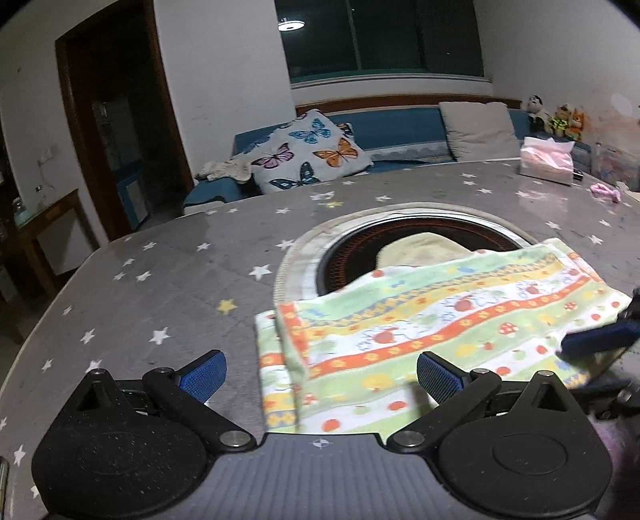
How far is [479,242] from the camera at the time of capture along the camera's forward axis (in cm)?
31.1

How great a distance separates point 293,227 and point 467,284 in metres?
0.25

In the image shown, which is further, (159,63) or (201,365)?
(159,63)

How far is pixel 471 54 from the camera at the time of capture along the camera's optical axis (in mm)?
2040

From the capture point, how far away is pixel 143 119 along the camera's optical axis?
276.2 centimetres

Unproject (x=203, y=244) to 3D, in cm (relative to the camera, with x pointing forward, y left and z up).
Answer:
(41.2, 17.5, 5.4)

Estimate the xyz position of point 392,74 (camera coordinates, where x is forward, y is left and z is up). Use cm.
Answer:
(203.0, -59.9, 176.0)

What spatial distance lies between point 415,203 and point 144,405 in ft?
1.35

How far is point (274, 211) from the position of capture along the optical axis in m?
0.47

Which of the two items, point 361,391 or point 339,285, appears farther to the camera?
point 339,285

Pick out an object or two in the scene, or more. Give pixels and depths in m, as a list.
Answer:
- butterfly cushion (308,156): 1.424 m
- round hotplate (360,256): 0.324 m
- pale yellow cloth (420,250): 0.297 m
- pink tissue box (546,160): 0.427 m

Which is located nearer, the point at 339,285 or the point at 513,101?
the point at 339,285

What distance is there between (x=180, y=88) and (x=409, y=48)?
2030mm

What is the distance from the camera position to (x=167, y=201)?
3189 millimetres

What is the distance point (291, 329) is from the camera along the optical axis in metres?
0.21

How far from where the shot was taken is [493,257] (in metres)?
0.25

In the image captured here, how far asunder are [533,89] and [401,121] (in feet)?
4.66

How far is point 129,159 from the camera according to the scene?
2987mm
